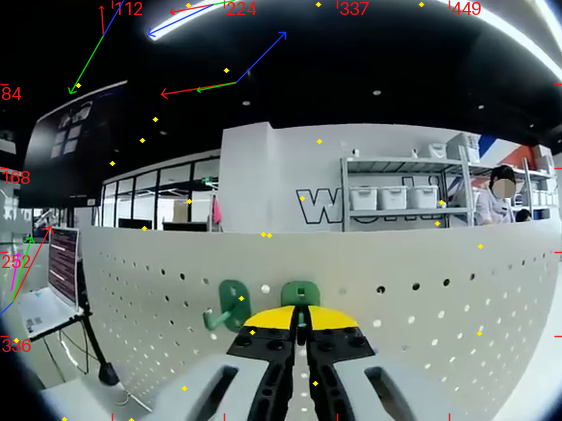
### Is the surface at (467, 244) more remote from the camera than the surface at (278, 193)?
nope

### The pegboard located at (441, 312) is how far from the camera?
The distance from the camera to the pegboard located at (441, 312) is 0.3 feet.

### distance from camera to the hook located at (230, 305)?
By my estimate, the hook located at (230, 305) is 0.5 feet from the camera.

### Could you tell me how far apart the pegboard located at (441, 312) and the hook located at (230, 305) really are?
The 3D distance between the pegboard located at (441, 312) and the hook located at (230, 305) comes to 0.5 feet.

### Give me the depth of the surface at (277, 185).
The range from the camera to the surface at (277, 185) is 8.9 feet.

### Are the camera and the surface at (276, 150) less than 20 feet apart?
yep

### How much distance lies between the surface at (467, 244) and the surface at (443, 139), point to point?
A straight line from the surface at (467, 244) to the surface at (443, 139) would be 10.8 feet long.

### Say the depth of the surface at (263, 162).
The surface at (263, 162) appears at a camera distance of 8.5 feet.

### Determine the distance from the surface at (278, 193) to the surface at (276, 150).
Straight-line distance, the surface at (278, 193) to the surface at (276, 150): 2.1 feet.

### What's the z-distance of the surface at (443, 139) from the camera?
The camera sees the surface at (443, 139) at a depth of 7.2 feet.

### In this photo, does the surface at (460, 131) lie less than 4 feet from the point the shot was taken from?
nope

